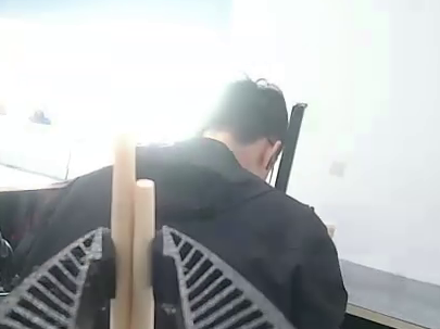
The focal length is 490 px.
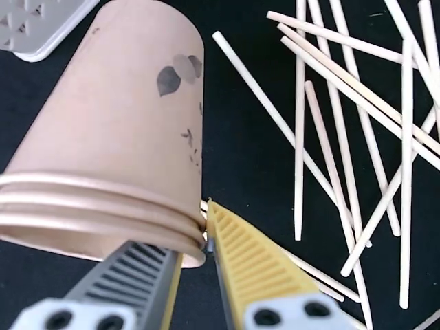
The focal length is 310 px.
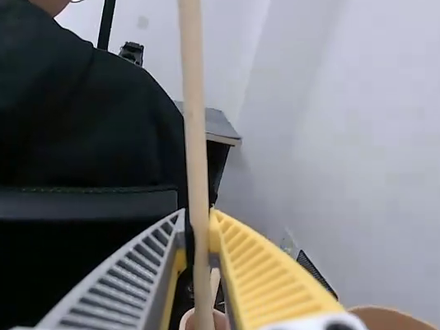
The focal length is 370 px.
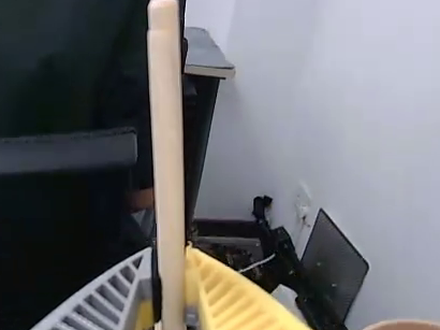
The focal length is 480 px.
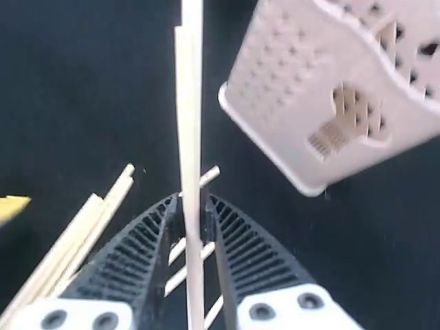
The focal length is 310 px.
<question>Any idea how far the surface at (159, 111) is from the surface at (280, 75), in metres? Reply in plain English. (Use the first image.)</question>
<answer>The surface at (159, 111) and the surface at (280, 75) sit about 0.56 m from each other.</answer>
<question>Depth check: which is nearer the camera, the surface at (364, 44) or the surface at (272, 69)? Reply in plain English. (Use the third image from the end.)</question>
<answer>Between the surface at (272, 69) and the surface at (364, 44), the nearer to the camera turns out to be the surface at (364, 44).</answer>
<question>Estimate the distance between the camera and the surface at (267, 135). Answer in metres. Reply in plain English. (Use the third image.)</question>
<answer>The distance between the lens and the surface at (267, 135) is 1.42 m.</answer>
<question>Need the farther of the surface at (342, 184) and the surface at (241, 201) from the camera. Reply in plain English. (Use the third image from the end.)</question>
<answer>Comparing how far the surface at (342, 184) and the surface at (241, 201) are from the camera, the farther is the surface at (241, 201).</answer>
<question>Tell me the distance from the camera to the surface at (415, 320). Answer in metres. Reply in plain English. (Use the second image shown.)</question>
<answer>Seen from the camera, the surface at (415, 320) lies at a depth of 0.24 m.</answer>
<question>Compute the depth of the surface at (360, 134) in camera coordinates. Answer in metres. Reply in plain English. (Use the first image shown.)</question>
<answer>In camera coordinates, the surface at (360, 134) has a depth of 1.87 m.</answer>
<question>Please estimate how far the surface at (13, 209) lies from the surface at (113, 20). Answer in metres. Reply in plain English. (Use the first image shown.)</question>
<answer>The segment joining the surface at (13, 209) and the surface at (113, 20) has a length of 0.97 m.</answer>
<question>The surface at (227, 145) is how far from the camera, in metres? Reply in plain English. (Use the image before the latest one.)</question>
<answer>The camera sees the surface at (227, 145) at a depth of 1.54 m.</answer>
